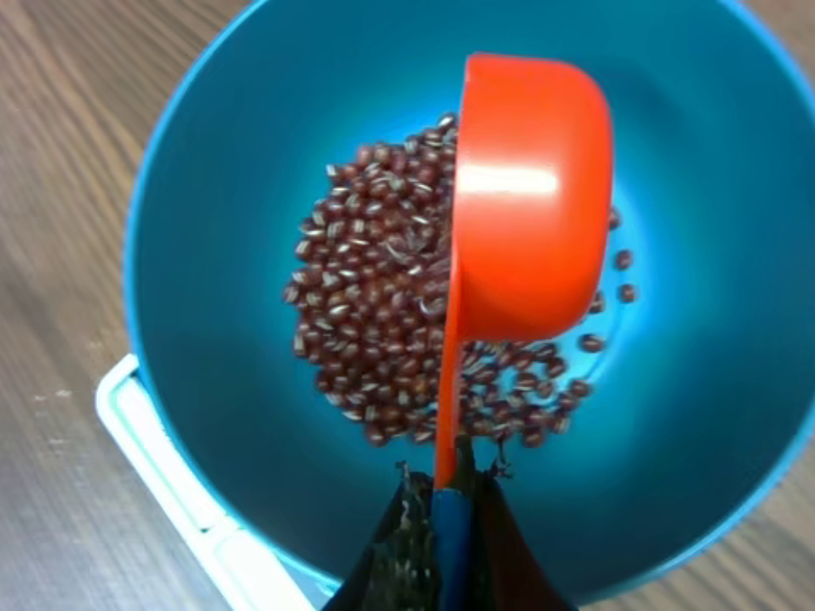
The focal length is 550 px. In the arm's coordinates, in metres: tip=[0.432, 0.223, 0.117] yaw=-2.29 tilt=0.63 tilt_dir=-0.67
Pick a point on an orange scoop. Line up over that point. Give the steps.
Orange scoop: at (535, 138)
Spot straight below the gripper: (476, 454)
Error right in the picture: about 0.013 m
Error up in the picture: about 0.064 m
Picture right, in the arm's axes = (cos(yaw), sin(yaw)) = (cos(-2.29), sin(-2.29)) = (-0.659, -0.752)
Picture up, in the arm's axes = (-sin(yaw), cos(yaw)) = (0.752, -0.659)
Move = error right * picture right + error up * picture up = 0.013 * (-0.659, -0.752) + 0.064 * (0.752, -0.659) = (0.040, -0.052) m
New position = tip + move = (0.432, 0.223) + (0.040, -0.052) = (0.472, 0.171) m
Length of the move = sqrt(0.040^2 + (-0.052)^2) = 0.066 m
Already lined up (within 0.02 m)? 0.066 >= 0.02, so no
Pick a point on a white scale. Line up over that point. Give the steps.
White scale: at (260, 586)
Spot straight below the gripper: (476, 454)
Error right in the picture: about -0.077 m
Error up in the picture: about -0.046 m
Picture right, in the arm's axes = (cos(yaw), sin(yaw)) = (cos(-2.29), sin(-2.29)) = (-0.659, -0.752)
Picture up, in the arm's axes = (-sin(yaw), cos(yaw)) = (0.752, -0.659)
Move = error right * picture right + error up * picture up = -0.077 * (-0.659, -0.752) + (-0.046) * (0.752, -0.659) = (0.016, 0.088) m
New position = tip + move = (0.432, 0.223) + (0.016, 0.088) = (0.448, 0.311) m
Length of the move = sqrt(0.016^2 + 0.088^2) = 0.089 m
Already lined up (within 0.02 m)? 0.089 >= 0.02, so no
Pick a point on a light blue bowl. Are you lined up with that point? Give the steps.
Light blue bowl: at (325, 77)
Spot straight below the gripper: (476, 454)
Error right in the picture: about -0.046 m
Error up in the picture: about 0.116 m
Picture right, in the arm's axes = (cos(yaw), sin(yaw)) = (cos(-2.29), sin(-2.29)) = (-0.659, -0.752)
Picture up, in the arm's axes = (-sin(yaw), cos(yaw)) = (0.752, -0.659)
Move = error right * picture right + error up * picture up = -0.046 * (-0.659, -0.752) + 0.116 * (0.752, -0.659) = (0.118, -0.042) m
New position = tip + move = (0.432, 0.223) + (0.118, -0.042) = (0.550, 0.181) m
Length of the move = sqrt(0.118^2 + (-0.042)^2) = 0.125 m
Lined up (within 0.02 m)? 0.125 >= 0.02, so no
